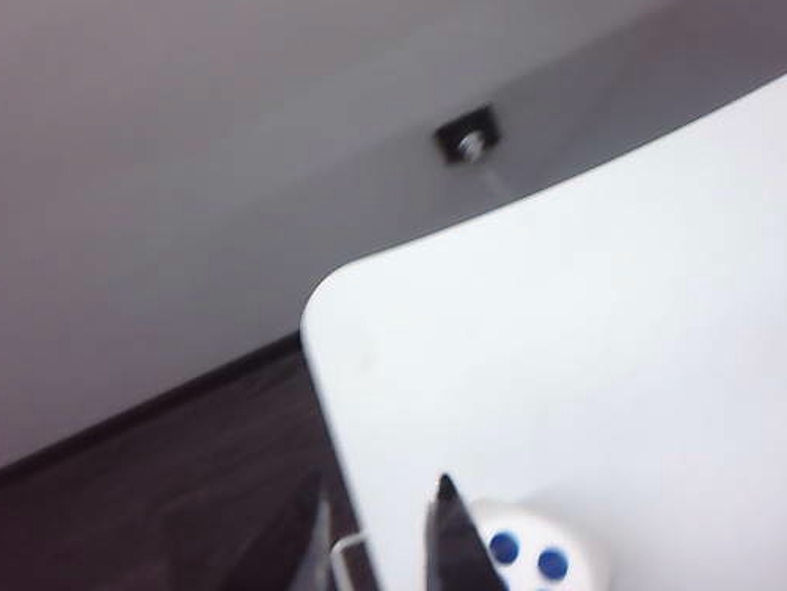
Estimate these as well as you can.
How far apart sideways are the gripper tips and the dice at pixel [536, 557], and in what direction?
right 52 millimeters
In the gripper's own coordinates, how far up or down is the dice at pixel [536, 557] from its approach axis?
down 244 millimeters
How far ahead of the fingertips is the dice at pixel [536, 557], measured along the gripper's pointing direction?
167 millimeters
